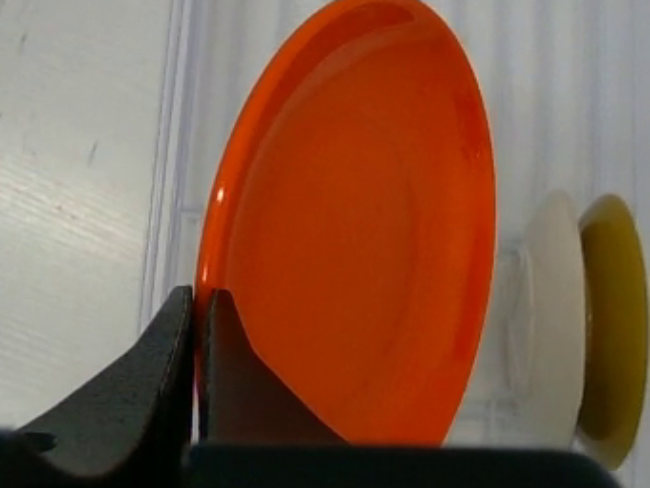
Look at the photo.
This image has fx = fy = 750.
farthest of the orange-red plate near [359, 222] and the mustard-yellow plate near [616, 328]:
the mustard-yellow plate
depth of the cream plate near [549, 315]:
37.4cm
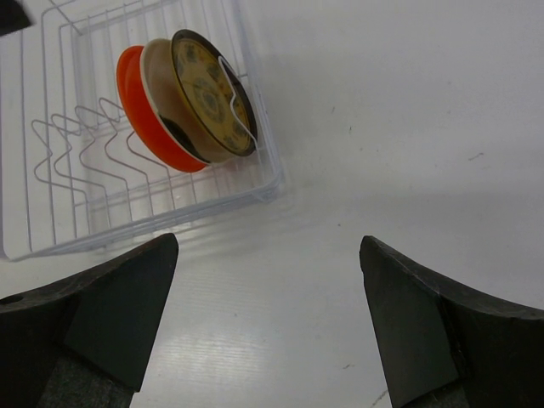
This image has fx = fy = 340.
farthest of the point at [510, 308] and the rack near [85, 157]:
the rack near [85, 157]
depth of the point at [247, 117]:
41.7cm
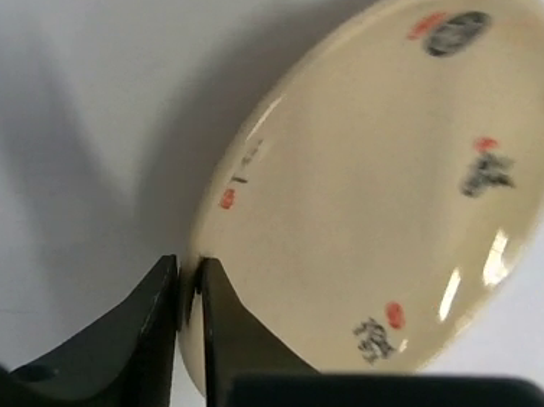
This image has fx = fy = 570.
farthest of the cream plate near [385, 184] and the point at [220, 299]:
the cream plate near [385, 184]
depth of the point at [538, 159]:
20.6cm
